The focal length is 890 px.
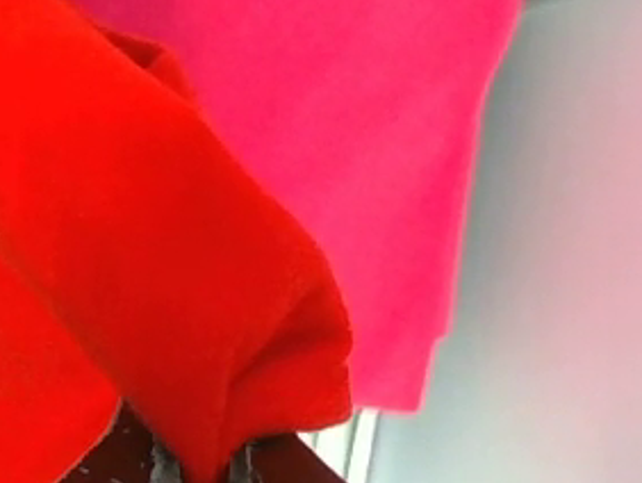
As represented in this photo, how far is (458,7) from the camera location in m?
0.36

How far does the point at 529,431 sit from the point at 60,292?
28.3 cm

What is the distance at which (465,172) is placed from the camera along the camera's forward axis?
1.237 ft

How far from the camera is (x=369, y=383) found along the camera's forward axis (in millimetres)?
364

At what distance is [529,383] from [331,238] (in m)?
0.10

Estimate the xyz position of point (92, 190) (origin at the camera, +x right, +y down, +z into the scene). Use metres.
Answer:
(-0.032, -0.007, 0.120)

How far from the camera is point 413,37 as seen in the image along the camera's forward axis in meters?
0.35

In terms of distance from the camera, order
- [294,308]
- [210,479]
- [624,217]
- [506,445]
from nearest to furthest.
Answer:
[210,479] → [294,308] → [624,217] → [506,445]

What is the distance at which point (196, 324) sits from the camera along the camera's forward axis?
0.366 feet

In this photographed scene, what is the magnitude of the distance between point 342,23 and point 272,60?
0.03 meters

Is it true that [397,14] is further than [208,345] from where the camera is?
Yes

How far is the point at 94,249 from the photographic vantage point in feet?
0.39

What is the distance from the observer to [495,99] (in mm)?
422

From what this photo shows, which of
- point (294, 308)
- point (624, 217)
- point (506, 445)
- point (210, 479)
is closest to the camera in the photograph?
point (210, 479)

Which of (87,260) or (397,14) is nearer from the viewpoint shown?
(87,260)

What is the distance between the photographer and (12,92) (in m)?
0.13

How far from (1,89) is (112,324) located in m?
0.04

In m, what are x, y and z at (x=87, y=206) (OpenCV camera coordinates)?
(-0.032, -0.005, 0.120)

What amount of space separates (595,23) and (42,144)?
30.1 centimetres

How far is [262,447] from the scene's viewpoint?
102 mm

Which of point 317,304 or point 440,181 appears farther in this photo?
point 440,181

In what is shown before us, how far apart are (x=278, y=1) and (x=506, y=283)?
15.5 centimetres

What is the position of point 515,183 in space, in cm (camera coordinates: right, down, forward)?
(8.3, -2.5, 39.9)
